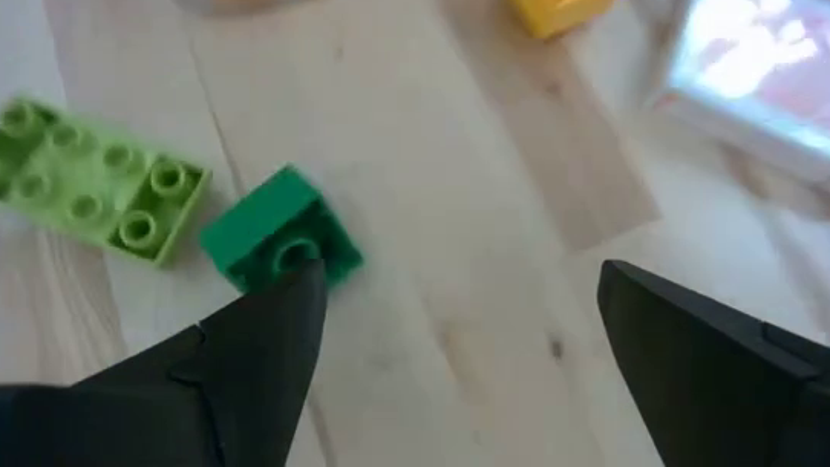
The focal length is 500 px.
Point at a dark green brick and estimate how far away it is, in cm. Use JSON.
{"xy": [281, 228], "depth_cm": 13.6}
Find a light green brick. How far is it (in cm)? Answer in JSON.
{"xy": [81, 181], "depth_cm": 13.4}
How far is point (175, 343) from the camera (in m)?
0.067
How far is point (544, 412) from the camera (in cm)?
15.0
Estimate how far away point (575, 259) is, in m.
0.166
